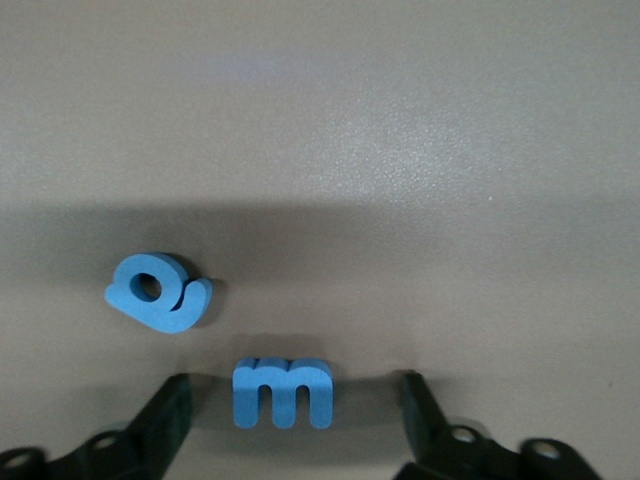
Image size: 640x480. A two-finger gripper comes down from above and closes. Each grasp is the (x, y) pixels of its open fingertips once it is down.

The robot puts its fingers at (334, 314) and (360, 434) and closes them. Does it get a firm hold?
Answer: No

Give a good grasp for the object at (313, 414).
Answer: [[279, 450], [298, 324]]

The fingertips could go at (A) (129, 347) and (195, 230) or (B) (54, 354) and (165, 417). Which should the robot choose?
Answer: A

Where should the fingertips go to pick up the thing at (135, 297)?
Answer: [[131, 344], [196, 237]]

